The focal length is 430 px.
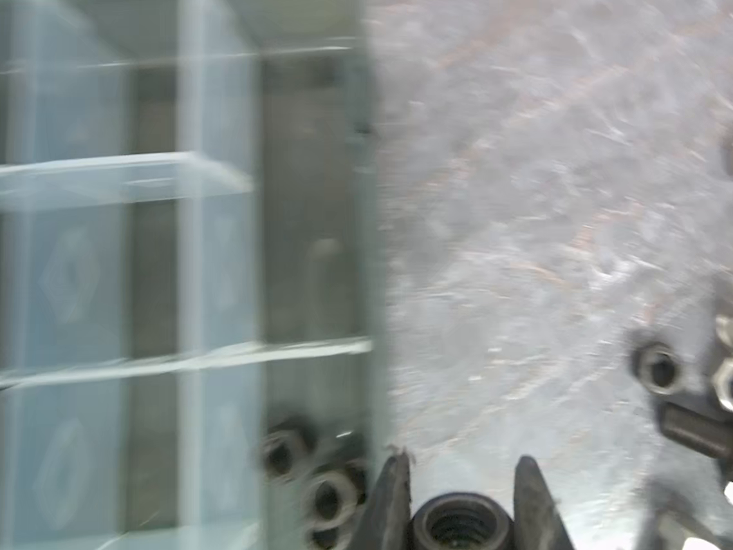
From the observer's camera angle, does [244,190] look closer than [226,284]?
No

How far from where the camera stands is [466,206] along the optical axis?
0.685ft

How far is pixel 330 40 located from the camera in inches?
8.58

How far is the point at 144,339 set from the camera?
0.768 feet

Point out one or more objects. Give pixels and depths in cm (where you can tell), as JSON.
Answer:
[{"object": "containers", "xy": [125, 264], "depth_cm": 23.8}, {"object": "dark grey organizer box", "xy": [315, 198], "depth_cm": 22.2}, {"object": "black hex nut", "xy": [461, 547]}]

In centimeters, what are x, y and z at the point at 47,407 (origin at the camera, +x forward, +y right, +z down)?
(19.8, -11.6, 4.5)

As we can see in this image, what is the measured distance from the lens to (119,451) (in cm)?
23.0

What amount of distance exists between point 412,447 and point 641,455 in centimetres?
10.8

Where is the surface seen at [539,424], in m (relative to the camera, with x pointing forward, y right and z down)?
(0.198, 0.083, 0.066)

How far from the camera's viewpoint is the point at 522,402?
20.0 centimetres

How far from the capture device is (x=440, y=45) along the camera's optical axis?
21.5 cm

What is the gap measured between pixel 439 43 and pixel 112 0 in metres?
0.144

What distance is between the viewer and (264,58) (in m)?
0.229

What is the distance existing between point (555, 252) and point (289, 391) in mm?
142

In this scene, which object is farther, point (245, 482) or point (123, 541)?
point (123, 541)

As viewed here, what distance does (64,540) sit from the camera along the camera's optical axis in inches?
8.04

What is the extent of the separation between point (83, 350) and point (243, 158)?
0.100m
